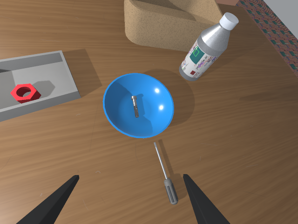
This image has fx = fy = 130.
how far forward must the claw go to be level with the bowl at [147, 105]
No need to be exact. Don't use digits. Twenty centimetres.
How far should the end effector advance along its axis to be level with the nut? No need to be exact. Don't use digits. Sixteen centimetres.
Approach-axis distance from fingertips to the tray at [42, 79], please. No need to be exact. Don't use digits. Nineteen centimetres.
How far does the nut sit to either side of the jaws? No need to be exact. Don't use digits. Twenty-one centimetres to the left.
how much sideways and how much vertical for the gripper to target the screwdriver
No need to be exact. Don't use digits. Five centimetres to the right / eleven centimetres down.
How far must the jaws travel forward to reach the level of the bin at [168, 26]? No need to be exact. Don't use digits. Twenty-eight centimetres.
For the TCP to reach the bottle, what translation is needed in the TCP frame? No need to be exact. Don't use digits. Fourteen centimetres to the right / thirteen centimetres up / twenty-one centimetres forward.
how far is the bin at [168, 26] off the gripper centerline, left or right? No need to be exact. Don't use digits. Seven centimetres to the right.
